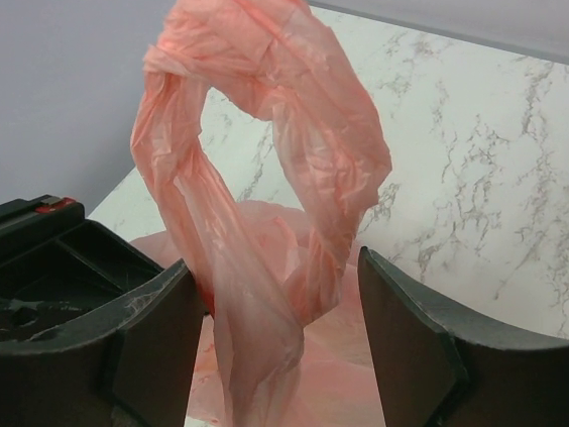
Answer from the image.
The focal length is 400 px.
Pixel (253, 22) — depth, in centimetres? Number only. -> 11.4
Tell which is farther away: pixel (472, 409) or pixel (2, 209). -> pixel (2, 209)
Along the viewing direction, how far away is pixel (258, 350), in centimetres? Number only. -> 13.3
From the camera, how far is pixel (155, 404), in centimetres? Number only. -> 9.4
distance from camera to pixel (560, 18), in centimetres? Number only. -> 41.8
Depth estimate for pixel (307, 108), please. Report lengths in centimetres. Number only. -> 12.2
